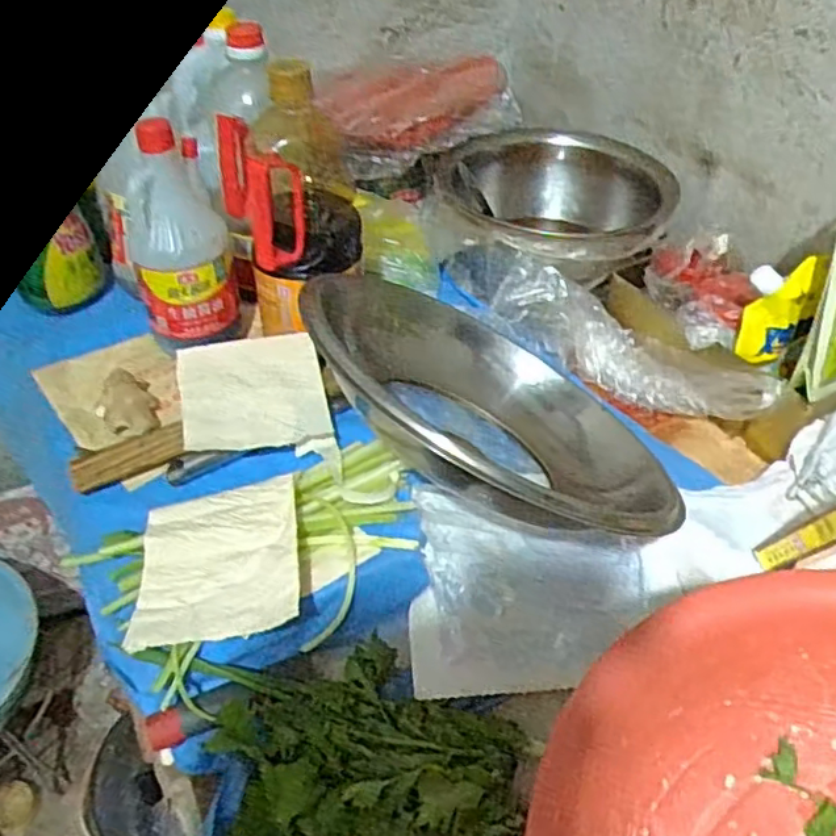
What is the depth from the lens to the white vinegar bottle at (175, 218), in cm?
67.6
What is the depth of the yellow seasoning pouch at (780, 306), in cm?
69.3
